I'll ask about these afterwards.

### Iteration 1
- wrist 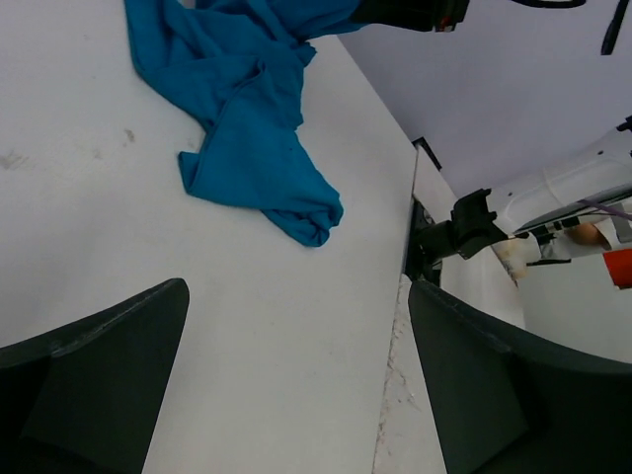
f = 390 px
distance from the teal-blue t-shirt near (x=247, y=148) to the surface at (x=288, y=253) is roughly 12.0 centimeters
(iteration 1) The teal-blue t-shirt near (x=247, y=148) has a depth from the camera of 38.7 centimeters.

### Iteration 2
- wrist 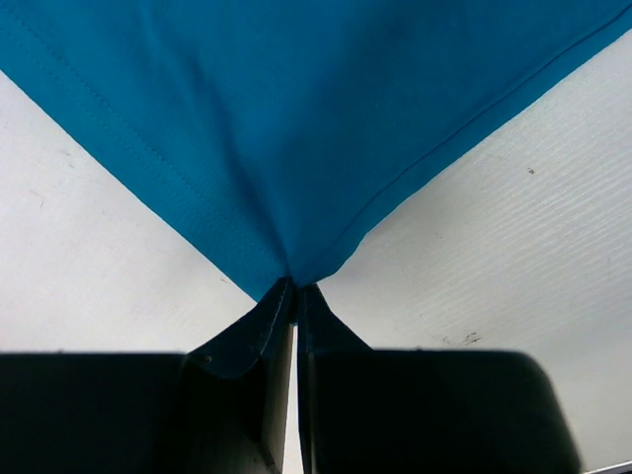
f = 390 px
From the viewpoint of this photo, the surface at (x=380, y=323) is 18.2 centimeters away.
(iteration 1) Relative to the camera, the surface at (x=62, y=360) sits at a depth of 7.7 centimeters.
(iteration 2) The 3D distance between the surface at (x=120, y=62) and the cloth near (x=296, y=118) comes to 6.2 centimeters.
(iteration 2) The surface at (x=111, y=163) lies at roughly 15.2 centimeters from the camera.
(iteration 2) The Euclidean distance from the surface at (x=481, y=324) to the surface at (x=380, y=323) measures 4.5 centimeters.
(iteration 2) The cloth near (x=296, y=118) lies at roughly 13.0 centimeters from the camera.
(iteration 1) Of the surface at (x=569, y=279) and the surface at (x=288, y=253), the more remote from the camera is the surface at (x=569, y=279).
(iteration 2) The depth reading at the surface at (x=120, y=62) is 12.9 centimeters.
